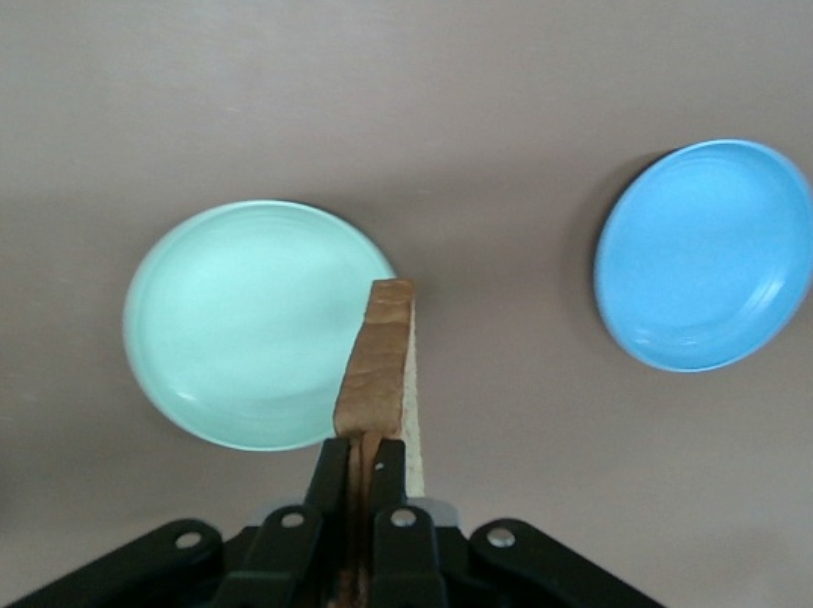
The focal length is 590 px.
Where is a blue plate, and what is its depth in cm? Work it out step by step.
Position in the image: (712, 241)
Edges: (619, 343), (795, 166)
Size in pixels = sqrt((795 - 619)**2 + (343 - 166)**2) = 250 px
Real size ~ 20.2 cm
Depth = focal length * real size / size in pixels = 590 * 20.2 / 250 = 47.7 cm
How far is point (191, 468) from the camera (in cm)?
47.9
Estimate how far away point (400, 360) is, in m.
0.18
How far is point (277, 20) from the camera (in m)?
0.41
